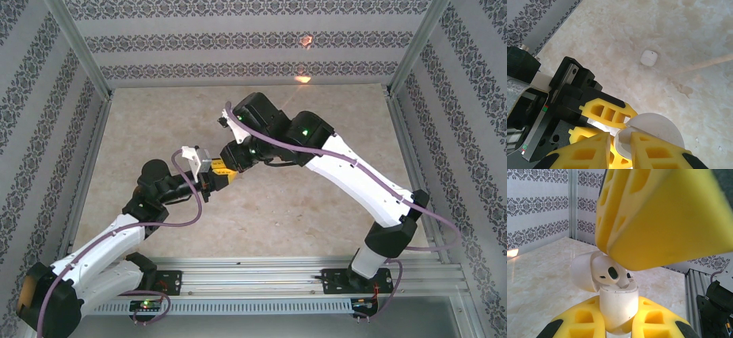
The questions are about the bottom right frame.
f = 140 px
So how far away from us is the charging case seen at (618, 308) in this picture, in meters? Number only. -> 0.066
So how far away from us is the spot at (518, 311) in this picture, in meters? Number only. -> 0.372
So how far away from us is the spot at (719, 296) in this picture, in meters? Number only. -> 0.371
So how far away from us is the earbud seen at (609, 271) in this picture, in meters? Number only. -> 0.066
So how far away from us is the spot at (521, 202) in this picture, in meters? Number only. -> 0.568
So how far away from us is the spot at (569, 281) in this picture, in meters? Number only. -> 0.511
